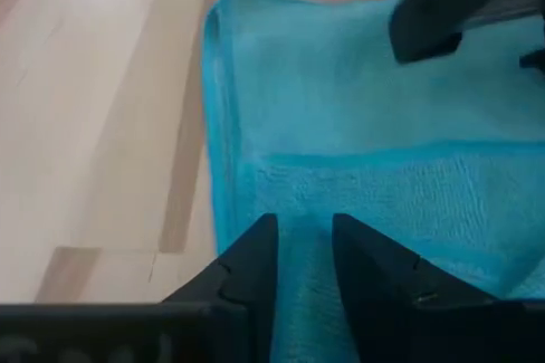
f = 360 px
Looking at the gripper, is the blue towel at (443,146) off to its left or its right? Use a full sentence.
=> The blue towel at (443,146) lies to the gripper's right.
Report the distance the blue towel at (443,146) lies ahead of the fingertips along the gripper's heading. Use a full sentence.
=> Measured along the approach axis, the fingertips are short of the blue towel at (443,146) by 0.03 meters.
